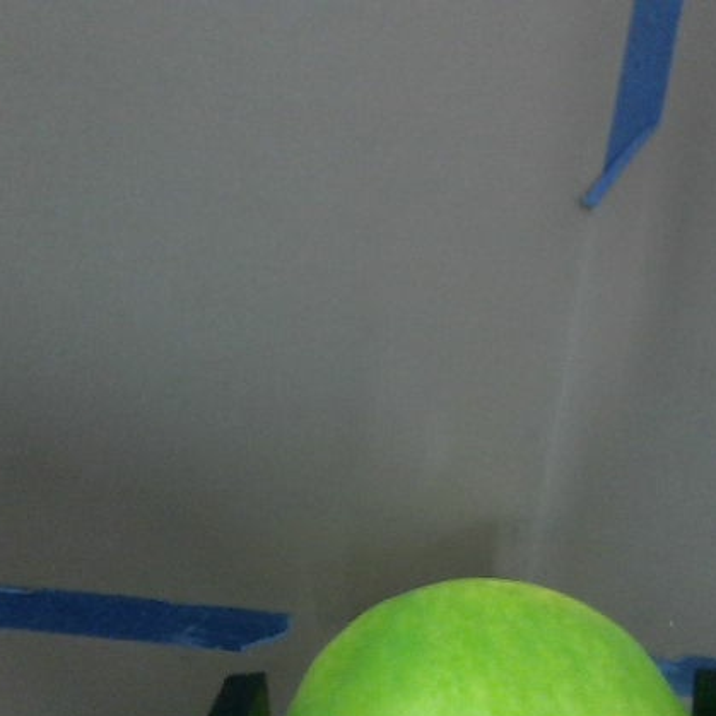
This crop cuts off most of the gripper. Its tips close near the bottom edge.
(1) Work out how far the gripper fingertips are from the green apple. Use inches. Just the number.
Solution: 1.1
